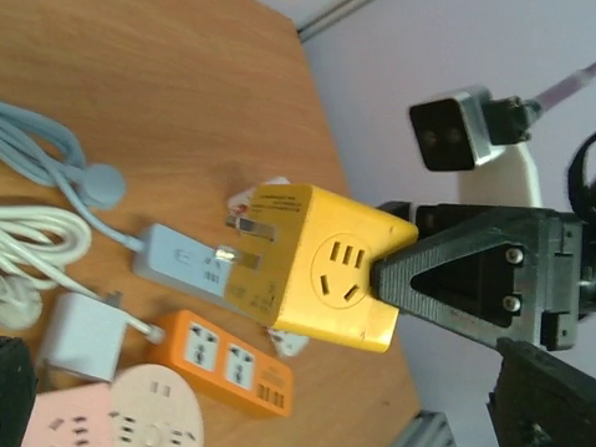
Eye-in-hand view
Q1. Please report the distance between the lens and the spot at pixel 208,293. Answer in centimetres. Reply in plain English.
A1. The camera sees the spot at pixel 208,293 at a depth of 45.0 centimetres.

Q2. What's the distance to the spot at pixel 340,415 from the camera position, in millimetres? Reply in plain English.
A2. The camera is separated from the spot at pixel 340,415 by 608 millimetres.

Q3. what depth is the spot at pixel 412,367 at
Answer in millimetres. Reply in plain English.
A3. The camera is separated from the spot at pixel 412,367 by 860 millimetres.

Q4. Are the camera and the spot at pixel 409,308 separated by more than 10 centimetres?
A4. Yes

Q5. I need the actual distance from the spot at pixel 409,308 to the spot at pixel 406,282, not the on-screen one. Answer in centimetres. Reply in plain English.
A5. From the spot at pixel 409,308 to the spot at pixel 406,282 it is 1.1 centimetres.

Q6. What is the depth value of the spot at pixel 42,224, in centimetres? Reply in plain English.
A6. In this image, the depth of the spot at pixel 42,224 is roughly 34.6 centimetres.

